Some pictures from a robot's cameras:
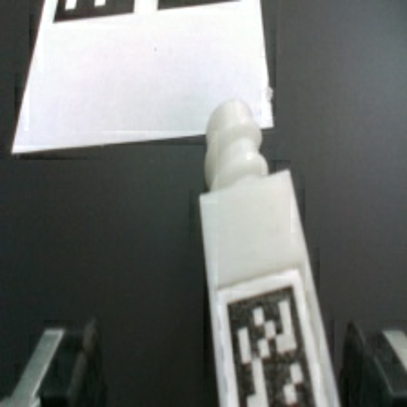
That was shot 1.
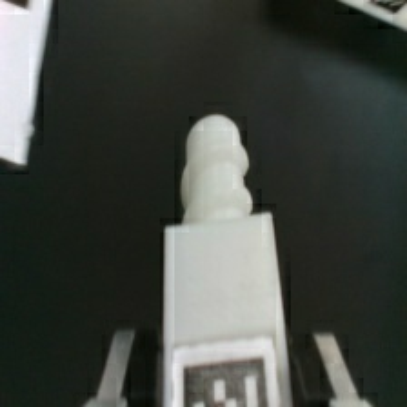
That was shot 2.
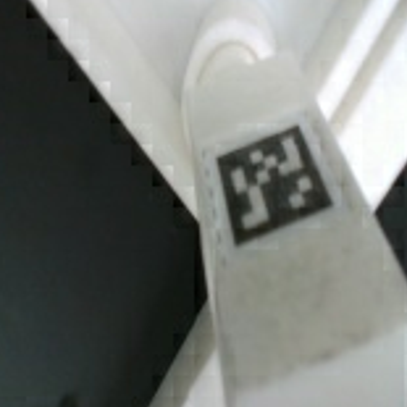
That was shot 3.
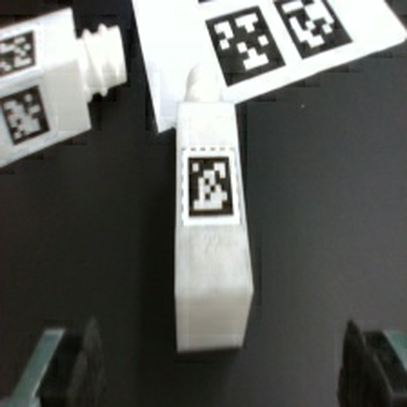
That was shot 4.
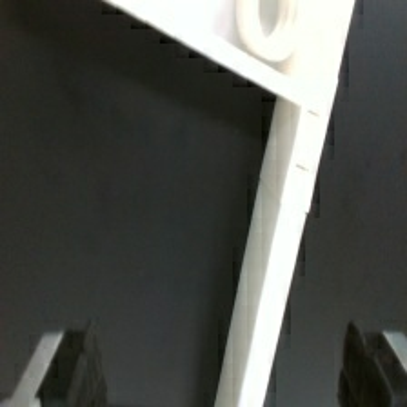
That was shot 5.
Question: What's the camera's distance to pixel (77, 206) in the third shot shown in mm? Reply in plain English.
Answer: It's about 183 millimeters away.

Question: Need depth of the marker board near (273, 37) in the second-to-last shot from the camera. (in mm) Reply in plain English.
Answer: Maybe 226 millimeters.

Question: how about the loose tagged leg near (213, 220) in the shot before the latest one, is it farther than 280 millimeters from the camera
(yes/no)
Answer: No.

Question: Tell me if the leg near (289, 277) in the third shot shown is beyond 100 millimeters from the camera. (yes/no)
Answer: No.

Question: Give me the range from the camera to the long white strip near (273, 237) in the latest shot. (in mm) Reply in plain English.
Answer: The depth is 187 millimeters.

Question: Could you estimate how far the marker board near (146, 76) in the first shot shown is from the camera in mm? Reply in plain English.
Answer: I'd estimate 155 millimeters.

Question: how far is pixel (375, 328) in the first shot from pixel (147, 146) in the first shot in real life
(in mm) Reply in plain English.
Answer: About 107 millimeters, straight-line.

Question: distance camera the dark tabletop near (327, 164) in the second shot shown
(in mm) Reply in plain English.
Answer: 199 millimeters from the camera.

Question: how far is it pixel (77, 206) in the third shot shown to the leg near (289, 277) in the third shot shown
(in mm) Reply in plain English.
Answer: Looks like 131 millimeters.

